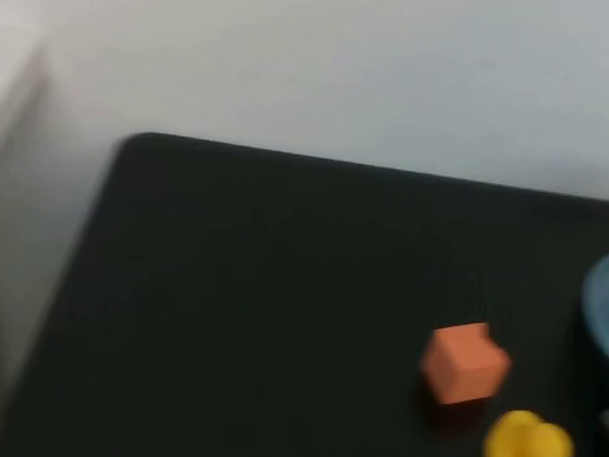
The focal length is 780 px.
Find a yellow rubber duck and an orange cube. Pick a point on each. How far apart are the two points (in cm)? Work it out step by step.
Yellow rubber duck: at (527, 452), depth ≈ 50.4 cm
Orange cube: at (466, 366), depth ≈ 53.7 cm
Offset in the image plane ≈ 6.1 cm
Depth offset = 53.7 - 50.4 = 3.3 cm
Straight-line distance = √(offset in the image plane² + depth offset²) = √(6.1² + 3.3²) = 6.9 cm
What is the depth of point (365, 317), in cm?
59.9
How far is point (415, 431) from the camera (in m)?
0.525
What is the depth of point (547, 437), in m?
0.506
